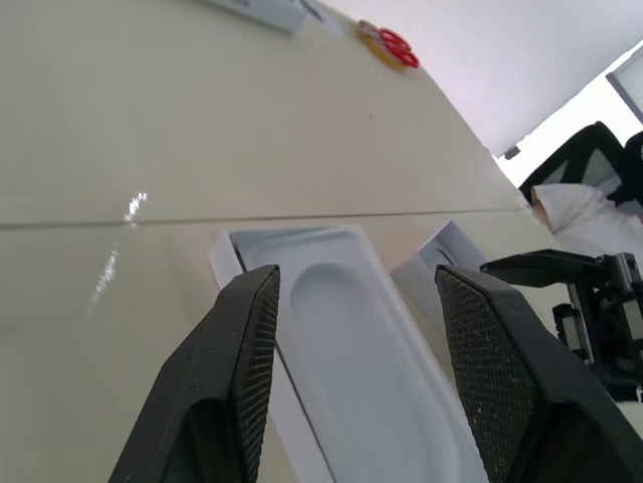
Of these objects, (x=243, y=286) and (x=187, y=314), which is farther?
(x=187, y=314)

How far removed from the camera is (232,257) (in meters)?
0.209

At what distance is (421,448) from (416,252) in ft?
0.482

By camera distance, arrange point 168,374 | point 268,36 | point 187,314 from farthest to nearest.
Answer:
point 268,36, point 187,314, point 168,374

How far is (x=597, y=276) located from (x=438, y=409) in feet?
0.396

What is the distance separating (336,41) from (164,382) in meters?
0.570

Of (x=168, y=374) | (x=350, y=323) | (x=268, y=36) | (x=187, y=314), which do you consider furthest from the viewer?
(x=268, y=36)

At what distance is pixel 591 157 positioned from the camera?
1095 millimetres

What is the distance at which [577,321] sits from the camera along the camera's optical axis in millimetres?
238

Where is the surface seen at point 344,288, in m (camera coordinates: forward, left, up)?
(0.244, -0.014, -0.028)

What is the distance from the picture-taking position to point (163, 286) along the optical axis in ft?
0.588

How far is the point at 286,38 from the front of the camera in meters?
0.440

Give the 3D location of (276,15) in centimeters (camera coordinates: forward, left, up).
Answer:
(43.2, 4.9, 25.1)

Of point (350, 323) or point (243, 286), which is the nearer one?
point (243, 286)

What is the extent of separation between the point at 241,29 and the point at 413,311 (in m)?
0.313

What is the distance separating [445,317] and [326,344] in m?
0.119

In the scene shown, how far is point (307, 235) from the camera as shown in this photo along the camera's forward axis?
24.9 cm

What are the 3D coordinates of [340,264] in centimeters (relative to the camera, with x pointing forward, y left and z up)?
(25.5, -1.2, -1.3)

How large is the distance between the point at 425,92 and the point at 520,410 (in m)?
0.704

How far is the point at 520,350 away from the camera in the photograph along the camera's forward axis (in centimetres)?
6.4

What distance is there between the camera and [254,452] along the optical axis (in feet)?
0.236

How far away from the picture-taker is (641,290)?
0.218 meters

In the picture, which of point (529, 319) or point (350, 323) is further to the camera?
point (350, 323)
